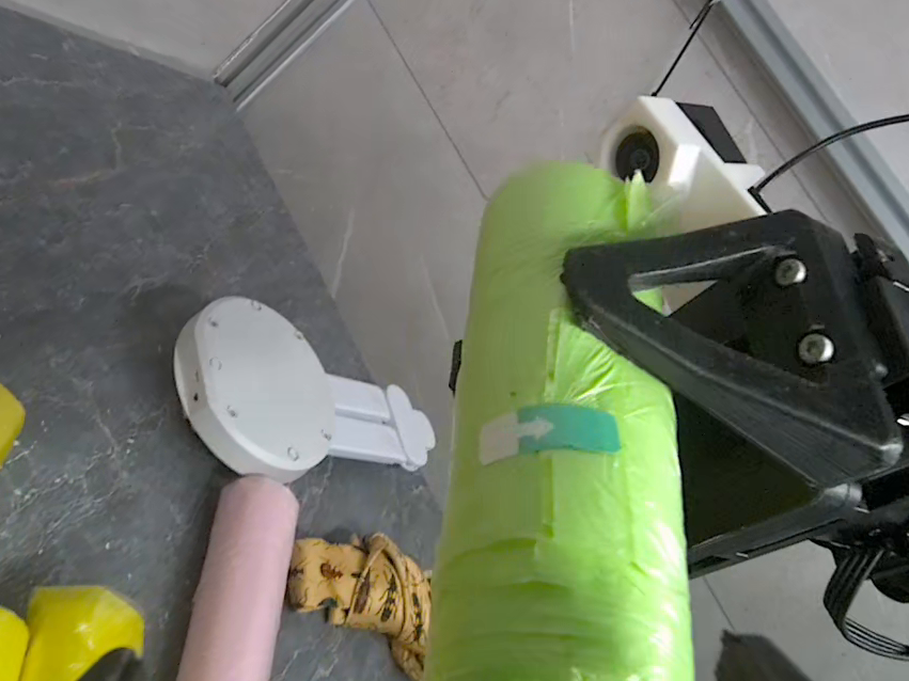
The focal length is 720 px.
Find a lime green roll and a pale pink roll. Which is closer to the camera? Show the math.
Lime green roll: pixel (564, 658), depth ≈ 10.5 cm
Pale pink roll: pixel (237, 610), depth ≈ 39.7 cm
Comparison: 10.5 < 39.7
Closer to the camera: lime green roll
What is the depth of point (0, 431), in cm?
33.2
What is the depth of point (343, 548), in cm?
51.4
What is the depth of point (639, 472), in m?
0.126
